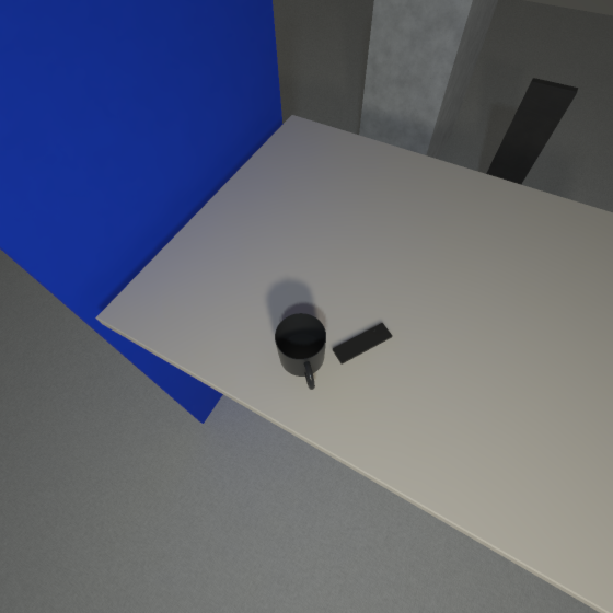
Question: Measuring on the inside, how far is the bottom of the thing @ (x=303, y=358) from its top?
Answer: 7.0cm

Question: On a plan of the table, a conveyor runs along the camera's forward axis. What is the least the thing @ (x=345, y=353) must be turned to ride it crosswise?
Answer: 29 degrees

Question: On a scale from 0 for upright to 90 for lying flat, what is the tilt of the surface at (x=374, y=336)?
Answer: 89 degrees

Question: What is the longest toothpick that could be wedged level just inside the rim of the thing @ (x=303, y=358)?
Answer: 8.0cm

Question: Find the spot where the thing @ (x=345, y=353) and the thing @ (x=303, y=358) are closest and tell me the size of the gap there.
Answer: 1.4cm

